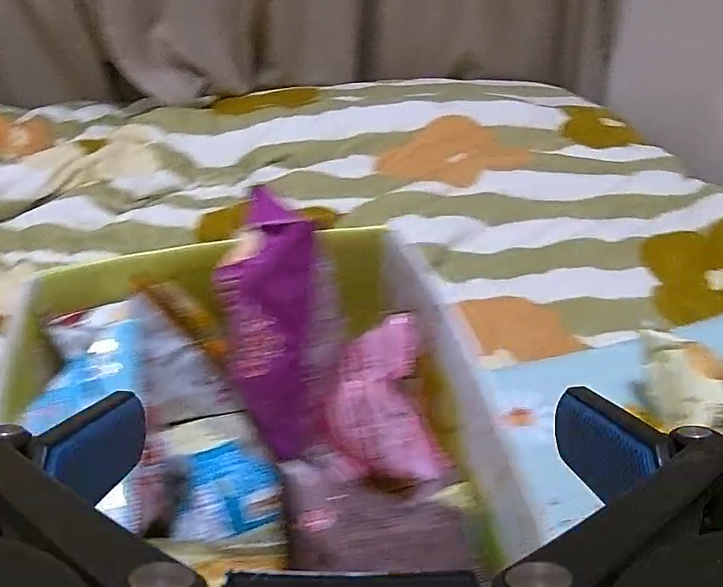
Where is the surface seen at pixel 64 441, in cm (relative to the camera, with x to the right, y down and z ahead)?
(-5.3, 2.7, 10.3)

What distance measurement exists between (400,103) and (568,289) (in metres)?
0.536

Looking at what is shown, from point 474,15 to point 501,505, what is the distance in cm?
126.7

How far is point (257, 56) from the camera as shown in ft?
4.131

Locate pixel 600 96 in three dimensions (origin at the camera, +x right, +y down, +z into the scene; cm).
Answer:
(59.6, -48.1, 145.1)

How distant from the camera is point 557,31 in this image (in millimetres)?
1387

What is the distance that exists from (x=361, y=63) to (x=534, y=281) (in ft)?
2.536

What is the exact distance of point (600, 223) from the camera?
91.8 centimetres

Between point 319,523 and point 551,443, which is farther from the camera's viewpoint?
point 551,443

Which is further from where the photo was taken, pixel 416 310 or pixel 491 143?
pixel 491 143

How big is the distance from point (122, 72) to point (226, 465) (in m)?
1.049

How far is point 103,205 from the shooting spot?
0.900 m

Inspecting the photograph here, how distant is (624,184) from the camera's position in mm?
995

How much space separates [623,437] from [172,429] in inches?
10.55

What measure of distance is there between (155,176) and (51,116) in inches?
14.07

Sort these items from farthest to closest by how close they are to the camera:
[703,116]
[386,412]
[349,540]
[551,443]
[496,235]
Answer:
1. [703,116]
2. [496,235]
3. [551,443]
4. [386,412]
5. [349,540]

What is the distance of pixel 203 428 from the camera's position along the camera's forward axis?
33.1 centimetres

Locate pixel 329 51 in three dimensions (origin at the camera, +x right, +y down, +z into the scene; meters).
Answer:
(-0.067, -0.507, 1.275)

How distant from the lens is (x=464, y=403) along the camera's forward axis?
1.014 feet

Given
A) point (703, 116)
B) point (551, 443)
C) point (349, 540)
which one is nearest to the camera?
point (349, 540)

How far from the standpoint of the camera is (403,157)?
1040mm

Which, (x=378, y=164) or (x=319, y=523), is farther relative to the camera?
(x=378, y=164)

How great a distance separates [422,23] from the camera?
4.277 feet
